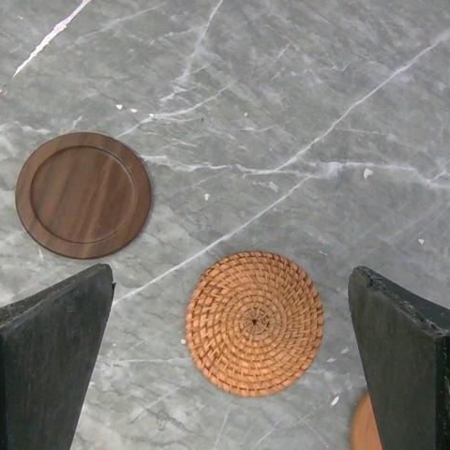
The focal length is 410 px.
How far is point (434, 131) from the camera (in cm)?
37.2
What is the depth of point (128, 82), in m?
0.31
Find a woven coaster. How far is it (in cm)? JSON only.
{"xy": [256, 313], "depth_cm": 30.5}
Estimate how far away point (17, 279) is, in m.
0.27
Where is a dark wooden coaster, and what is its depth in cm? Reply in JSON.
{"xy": [82, 189], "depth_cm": 28.4}
